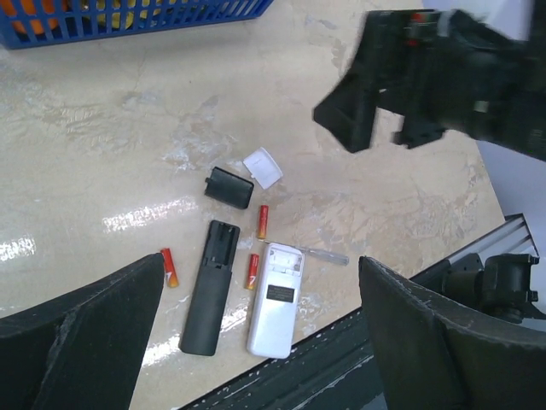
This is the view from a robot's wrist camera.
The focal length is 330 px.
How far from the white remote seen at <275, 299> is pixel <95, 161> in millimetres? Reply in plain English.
~257mm
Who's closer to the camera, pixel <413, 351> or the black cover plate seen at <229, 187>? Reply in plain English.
Pixel <413, 351>.
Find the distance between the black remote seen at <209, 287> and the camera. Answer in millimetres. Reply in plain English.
The black remote seen at <209, 287> sits about 375mm away.
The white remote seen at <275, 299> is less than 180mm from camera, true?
No.
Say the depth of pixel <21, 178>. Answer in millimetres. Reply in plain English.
326mm, roughly.
